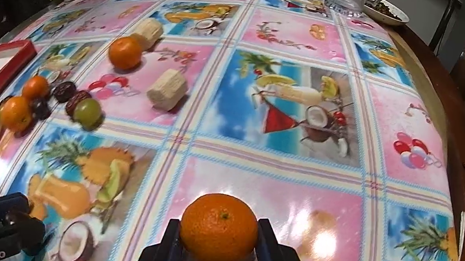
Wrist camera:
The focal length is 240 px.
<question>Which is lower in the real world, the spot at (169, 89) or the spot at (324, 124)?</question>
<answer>The spot at (324, 124)</answer>
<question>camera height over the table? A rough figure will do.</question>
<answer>140 millimeters</answer>
